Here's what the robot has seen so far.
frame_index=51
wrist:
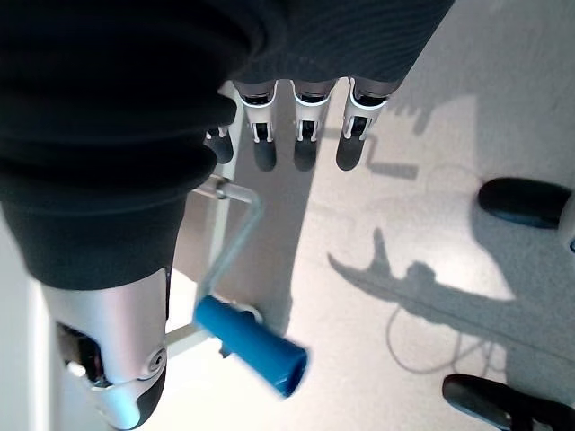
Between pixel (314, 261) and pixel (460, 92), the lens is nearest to pixel (460, 92).
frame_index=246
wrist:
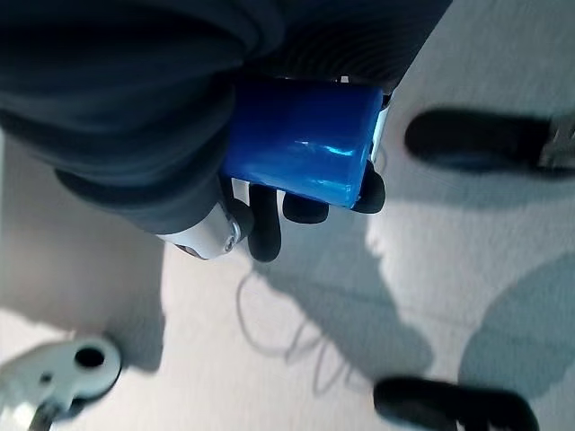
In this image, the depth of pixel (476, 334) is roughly 387 millimetres.
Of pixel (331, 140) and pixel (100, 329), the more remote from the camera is pixel (100, 329).
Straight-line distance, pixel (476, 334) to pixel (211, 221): 442 millimetres.
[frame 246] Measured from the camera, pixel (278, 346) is 429 millimetres away.
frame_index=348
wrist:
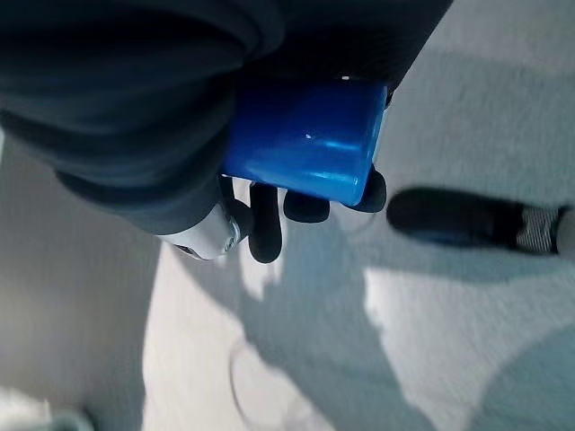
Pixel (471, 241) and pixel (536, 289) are 109 millimetres apart.
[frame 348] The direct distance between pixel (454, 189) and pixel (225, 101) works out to 401 millimetres.
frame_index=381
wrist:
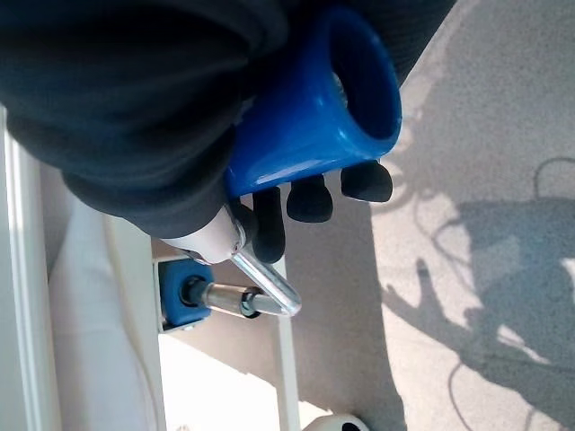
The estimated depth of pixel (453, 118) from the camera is 426 millimetres.
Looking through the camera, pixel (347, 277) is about 552 millimetres away.
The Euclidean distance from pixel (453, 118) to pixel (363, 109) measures 436 millimetres.
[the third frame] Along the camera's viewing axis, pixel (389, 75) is 95 millimetres out.
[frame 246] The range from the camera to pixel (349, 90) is 86 millimetres.
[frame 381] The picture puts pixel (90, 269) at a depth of 161 millimetres.
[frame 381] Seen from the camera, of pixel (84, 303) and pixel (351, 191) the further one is pixel (84, 303).
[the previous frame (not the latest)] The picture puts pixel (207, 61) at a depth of 50 millimetres.
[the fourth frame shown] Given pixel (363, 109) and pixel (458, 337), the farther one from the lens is pixel (458, 337).
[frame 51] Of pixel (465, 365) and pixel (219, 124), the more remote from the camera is pixel (465, 365).
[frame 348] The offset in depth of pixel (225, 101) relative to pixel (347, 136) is -24 millimetres.
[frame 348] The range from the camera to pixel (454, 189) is 376 millimetres.
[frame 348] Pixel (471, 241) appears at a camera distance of 359 millimetres.
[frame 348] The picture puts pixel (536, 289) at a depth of 363 millimetres.
